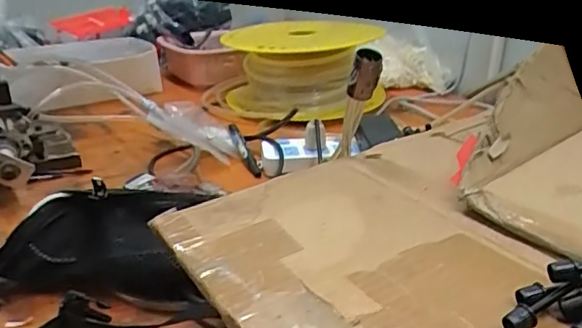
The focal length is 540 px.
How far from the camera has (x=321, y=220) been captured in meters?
0.35

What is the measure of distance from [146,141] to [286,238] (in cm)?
59.4

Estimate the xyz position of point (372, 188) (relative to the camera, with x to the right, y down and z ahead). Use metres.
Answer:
(0.058, 0.017, 0.384)

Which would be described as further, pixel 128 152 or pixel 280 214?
pixel 128 152

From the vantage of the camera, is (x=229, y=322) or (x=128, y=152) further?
(x=128, y=152)

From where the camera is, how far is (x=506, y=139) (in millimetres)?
371

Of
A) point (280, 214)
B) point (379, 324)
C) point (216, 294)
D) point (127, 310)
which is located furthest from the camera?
point (127, 310)

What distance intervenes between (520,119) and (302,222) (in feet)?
0.56

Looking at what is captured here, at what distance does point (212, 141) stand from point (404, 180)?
1.429 feet

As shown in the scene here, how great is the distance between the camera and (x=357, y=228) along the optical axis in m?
0.34

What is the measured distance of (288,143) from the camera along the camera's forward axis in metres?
0.76

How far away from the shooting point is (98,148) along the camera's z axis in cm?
84.1

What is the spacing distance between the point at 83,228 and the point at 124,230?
0.118ft

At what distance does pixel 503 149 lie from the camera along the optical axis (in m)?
0.37

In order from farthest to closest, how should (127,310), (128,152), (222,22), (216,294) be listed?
(222,22), (128,152), (127,310), (216,294)

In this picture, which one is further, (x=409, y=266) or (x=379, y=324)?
(x=409, y=266)

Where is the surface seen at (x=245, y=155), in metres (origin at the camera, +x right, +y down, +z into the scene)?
(-0.065, -0.012, 0.785)

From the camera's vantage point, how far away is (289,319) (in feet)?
0.84

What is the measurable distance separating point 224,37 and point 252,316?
0.79 metres

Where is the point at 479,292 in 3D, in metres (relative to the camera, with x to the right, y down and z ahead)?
(0.094, 0.064, 0.271)

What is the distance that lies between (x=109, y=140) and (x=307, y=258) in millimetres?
704

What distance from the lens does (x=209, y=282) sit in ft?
0.98

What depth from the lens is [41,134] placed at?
2.853 feet
